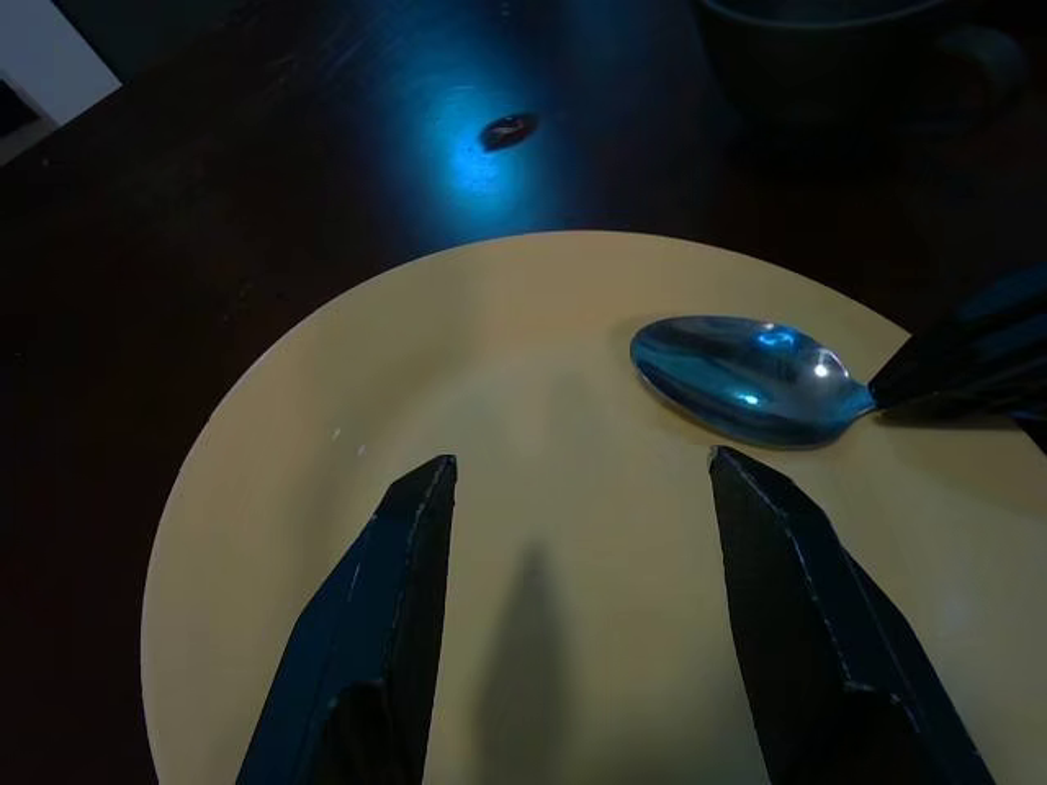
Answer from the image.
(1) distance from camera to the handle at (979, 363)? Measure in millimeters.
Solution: From the lens, the handle at (979, 363) is about 151 mm away.
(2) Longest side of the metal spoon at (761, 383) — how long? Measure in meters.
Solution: Lengthwise, the metal spoon at (761, 383) comes in at around 0.063 m.
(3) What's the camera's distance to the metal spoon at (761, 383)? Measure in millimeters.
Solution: The depth of the metal spoon at (761, 383) is 176 mm.
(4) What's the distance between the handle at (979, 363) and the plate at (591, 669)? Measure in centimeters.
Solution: The vector from the handle at (979, 363) to the plate at (591, 669) has a length of 11.3 cm.
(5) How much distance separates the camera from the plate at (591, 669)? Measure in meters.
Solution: Measured from the camera, the plate at (591, 669) is 0.157 m away.
